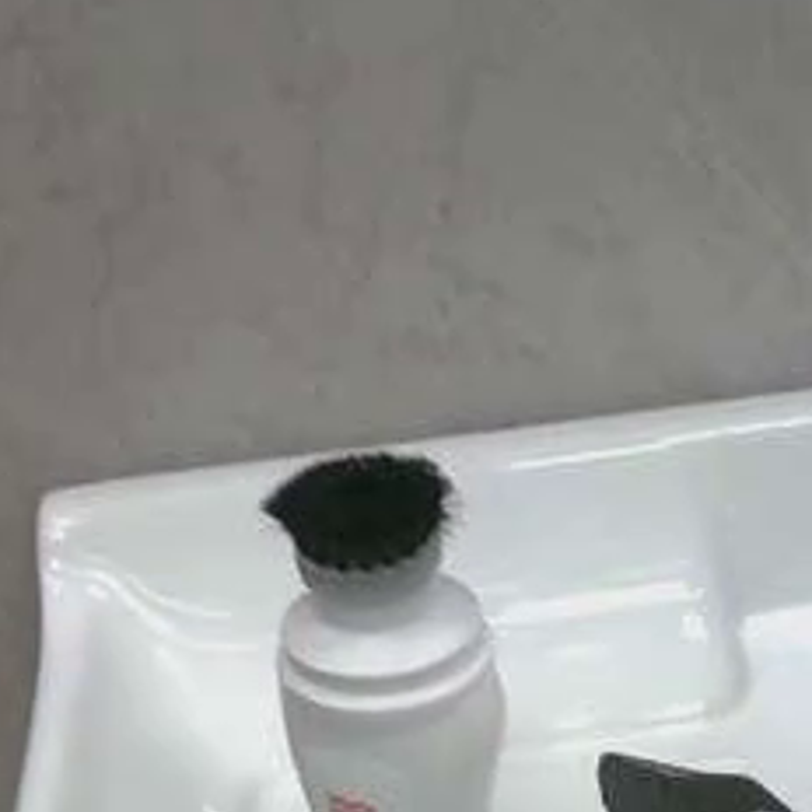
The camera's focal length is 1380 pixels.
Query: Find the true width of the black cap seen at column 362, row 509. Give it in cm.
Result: 3.0 centimeters
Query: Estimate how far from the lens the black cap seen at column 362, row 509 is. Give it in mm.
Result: 242 millimeters
